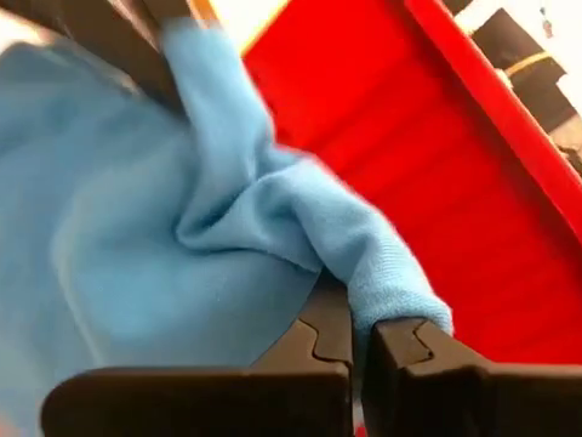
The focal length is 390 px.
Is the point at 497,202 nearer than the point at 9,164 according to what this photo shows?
No

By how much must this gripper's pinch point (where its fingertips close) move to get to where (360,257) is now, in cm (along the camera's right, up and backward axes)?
(0.1, 1.0, 1.9)

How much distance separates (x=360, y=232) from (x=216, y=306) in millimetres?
49

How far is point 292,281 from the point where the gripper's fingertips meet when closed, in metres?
0.015

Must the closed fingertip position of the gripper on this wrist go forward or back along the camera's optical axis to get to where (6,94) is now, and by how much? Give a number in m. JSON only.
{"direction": "forward", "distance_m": 0.029}

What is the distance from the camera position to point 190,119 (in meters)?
0.110

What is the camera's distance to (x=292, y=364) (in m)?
0.058

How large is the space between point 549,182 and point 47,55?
0.225 metres

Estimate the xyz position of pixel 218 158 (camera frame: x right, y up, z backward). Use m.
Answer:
(-0.020, 0.017, -0.110)

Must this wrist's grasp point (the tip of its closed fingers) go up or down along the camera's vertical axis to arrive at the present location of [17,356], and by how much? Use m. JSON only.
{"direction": "down", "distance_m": 0.032}

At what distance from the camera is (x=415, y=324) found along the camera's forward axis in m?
0.072

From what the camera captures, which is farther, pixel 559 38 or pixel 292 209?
pixel 559 38

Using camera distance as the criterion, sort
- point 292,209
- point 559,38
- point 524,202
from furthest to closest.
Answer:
point 559,38 → point 524,202 → point 292,209

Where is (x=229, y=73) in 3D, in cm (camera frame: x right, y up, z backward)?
(-1.7, 4.0, -10.9)

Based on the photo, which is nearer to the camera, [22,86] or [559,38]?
[22,86]

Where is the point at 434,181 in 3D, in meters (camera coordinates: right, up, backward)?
(0.089, 0.023, -0.238)

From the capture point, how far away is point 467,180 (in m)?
0.227

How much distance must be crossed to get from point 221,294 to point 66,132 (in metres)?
0.078

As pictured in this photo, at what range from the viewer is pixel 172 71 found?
109mm

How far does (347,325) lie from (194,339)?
0.061 meters

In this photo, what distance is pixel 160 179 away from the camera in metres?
0.121

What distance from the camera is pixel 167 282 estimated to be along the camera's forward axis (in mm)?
119

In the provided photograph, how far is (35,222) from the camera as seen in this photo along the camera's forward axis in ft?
0.454

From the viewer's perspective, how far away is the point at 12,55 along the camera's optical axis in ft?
0.456

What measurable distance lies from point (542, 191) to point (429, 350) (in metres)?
0.182

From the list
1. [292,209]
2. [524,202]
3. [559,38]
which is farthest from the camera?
[559,38]

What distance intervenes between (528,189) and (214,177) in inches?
7.02
